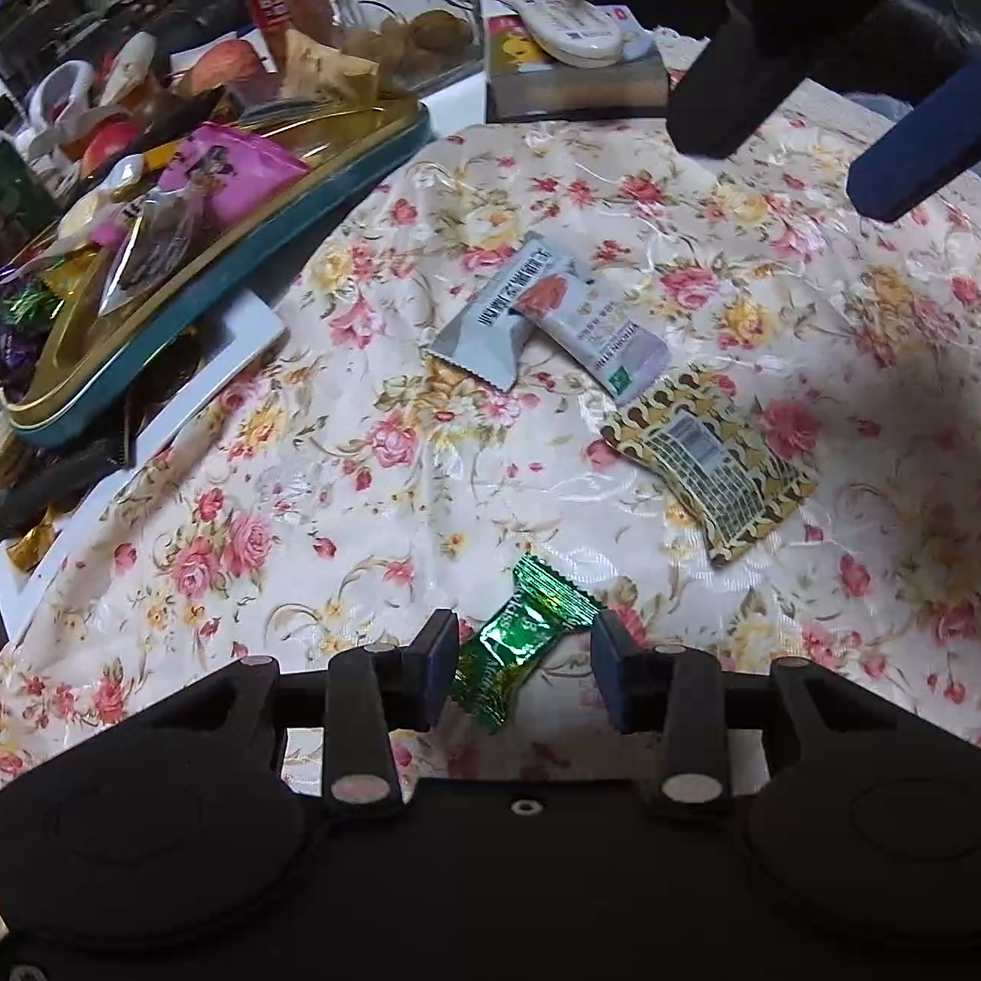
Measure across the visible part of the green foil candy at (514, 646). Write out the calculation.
Physical size ≈ 5.7 cm
Edges: (467, 711), (564, 579)
Apparent size = √((564 − 467)² + (711 − 579)²) = 164 px
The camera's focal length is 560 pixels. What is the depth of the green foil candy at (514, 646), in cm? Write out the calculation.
Depth = focal length × physical size ÷ apparent size = 560 × 5.7 ÷ 164 = 19.5 cm
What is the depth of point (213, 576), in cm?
20.9
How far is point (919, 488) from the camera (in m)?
0.190
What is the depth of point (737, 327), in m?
0.228
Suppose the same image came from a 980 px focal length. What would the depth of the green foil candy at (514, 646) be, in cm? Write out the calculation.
Depth = focal length × physical size ÷ apparent size = 980 × 5.7 ÷ 164 = 34.1 cm
